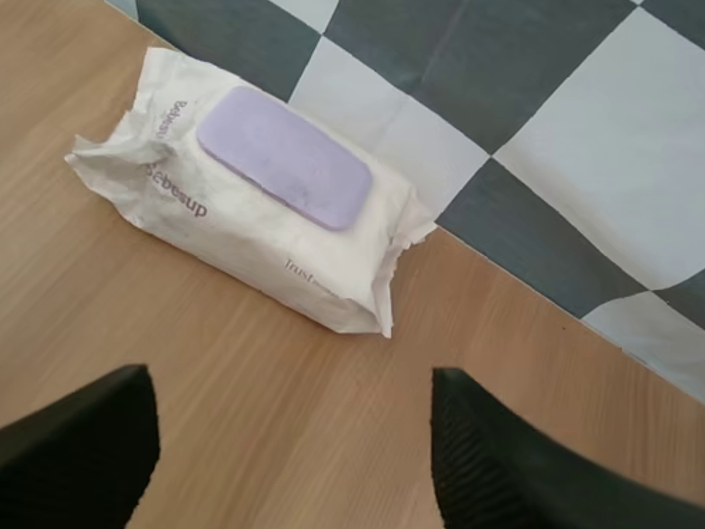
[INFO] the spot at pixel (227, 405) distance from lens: 347 millimeters.
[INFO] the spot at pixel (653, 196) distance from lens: 347 millimeters.
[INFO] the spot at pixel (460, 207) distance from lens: 453 millimeters.
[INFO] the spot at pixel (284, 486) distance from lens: 339 millimeters.
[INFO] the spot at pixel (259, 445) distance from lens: 344 millimeters.
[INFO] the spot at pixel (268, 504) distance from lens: 331 millimeters.
